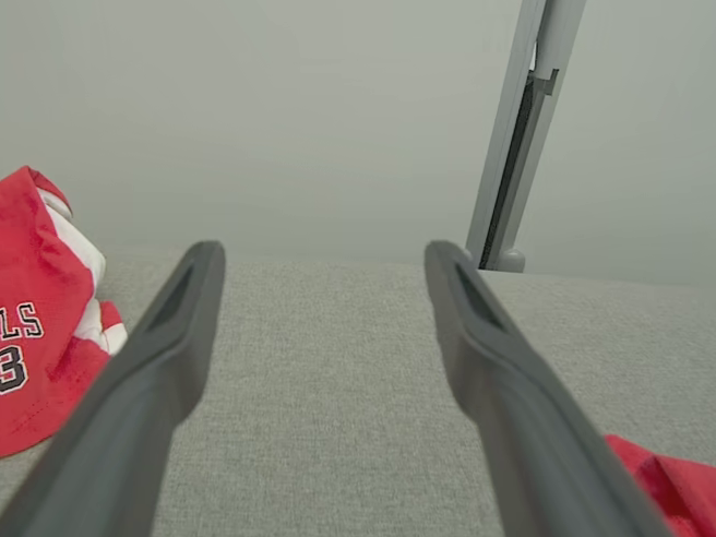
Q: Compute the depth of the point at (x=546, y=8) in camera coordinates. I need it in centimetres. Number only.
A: 65.3
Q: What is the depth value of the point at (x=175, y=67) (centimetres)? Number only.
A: 63.2
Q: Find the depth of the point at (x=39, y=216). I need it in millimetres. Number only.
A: 337
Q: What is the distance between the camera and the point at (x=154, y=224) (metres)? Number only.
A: 0.724
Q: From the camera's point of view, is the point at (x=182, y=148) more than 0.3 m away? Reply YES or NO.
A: YES
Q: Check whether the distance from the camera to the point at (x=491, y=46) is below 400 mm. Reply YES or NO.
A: NO
